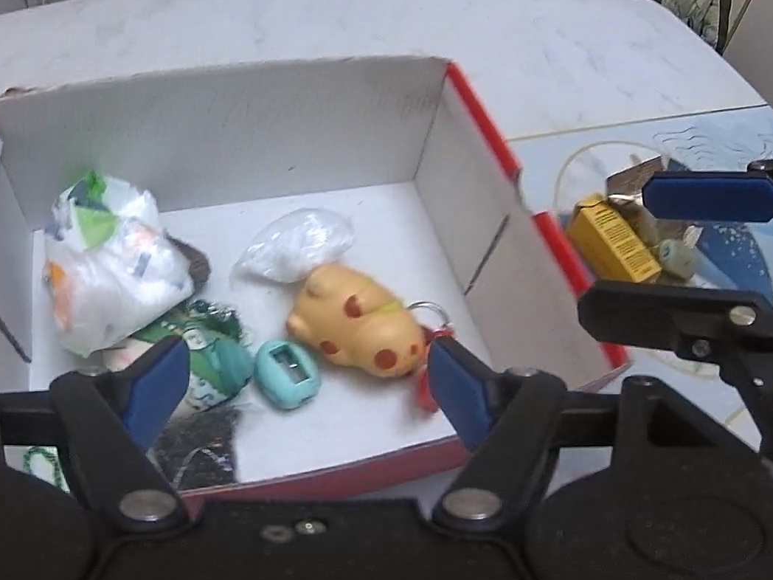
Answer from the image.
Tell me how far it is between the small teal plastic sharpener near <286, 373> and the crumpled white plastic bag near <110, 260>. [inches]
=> roughly 4 in
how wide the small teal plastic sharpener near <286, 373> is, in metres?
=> roughly 0.03 m
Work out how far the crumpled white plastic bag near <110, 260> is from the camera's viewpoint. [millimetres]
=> roughly 241 mm
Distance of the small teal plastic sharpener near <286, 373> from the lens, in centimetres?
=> roughly 27 cm
